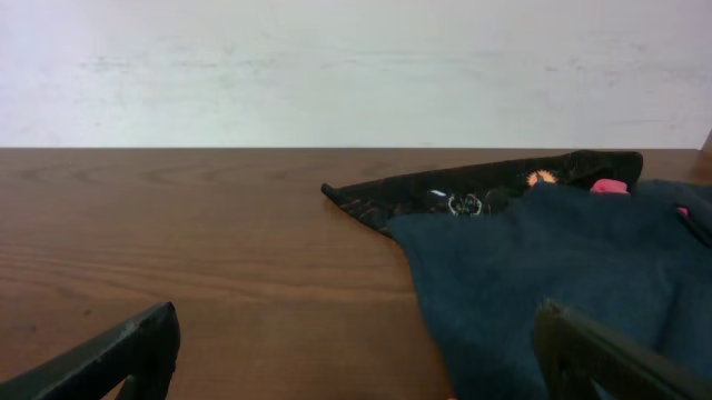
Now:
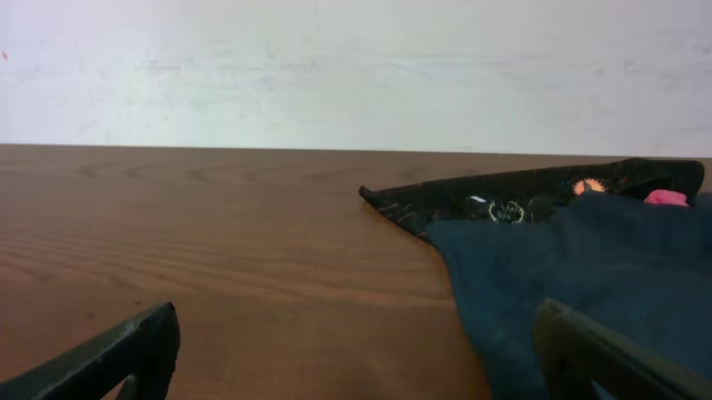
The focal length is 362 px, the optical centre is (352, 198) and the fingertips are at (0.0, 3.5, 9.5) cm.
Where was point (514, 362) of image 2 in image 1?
[472, 349]
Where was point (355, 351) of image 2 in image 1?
[318, 349]
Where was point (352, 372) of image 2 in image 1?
[314, 370]
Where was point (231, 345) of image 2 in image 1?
[190, 350]
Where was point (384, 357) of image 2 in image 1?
[347, 353]
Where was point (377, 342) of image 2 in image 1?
[340, 339]
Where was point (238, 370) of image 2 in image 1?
[197, 376]
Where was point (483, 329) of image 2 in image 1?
[443, 319]
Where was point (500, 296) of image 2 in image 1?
[458, 286]
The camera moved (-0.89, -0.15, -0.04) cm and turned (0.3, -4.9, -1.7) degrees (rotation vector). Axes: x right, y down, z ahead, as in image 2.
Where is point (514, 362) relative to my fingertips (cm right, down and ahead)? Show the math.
Same point in image 1: (472, 349)
Lens distortion: small, but the parallax is too slight for a reliable depth
Depth ≈ 25.6 cm
Right of the camera ≈ 11.6 cm
Down from the camera ≈ 11.7 cm
Offset = (right, down, depth) - fingertips = (11.6, 11.7, 25.6) - (0.0, 3.5, 9.5) = (11.6, 8.2, 16.1) cm
Between the fingers? no
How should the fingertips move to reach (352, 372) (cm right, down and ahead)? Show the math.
Same point in image 1: (314, 370)
Lens distortion: small
Corrected for the turn = (314, 370) rotated by (-0.3, 4.9, 1.7) degrees = (340, 371)
Disparity in x = 340 - 352 = -12 px
Pixels from centre = 340 - 352 = -12 px
Depth = (focal length * move right - pixels from centre * move ahead) / disparity = (362 * (-0.89) - (-12) * (-0.04)) / (-12) = (-322.18 - 0.48) / (-12) = -322.66 / (-12) = 26.9 cm
Right of the camera = (x - centre x) * depth / focal length = (352 - 352) * 26.9 / 362 = 0.0 cm
Down from the camera = (y - centre y) * depth / focal length = (372 - 198) * 26.9 / 362 = 12.9 cm
Offset = (right, down, depth) - fingertips = (0.0, 12.9, 26.9) - (0.0, 3.5, 9.5) = (0.0, 9.4, 17.4) cm
Between the fingers? no
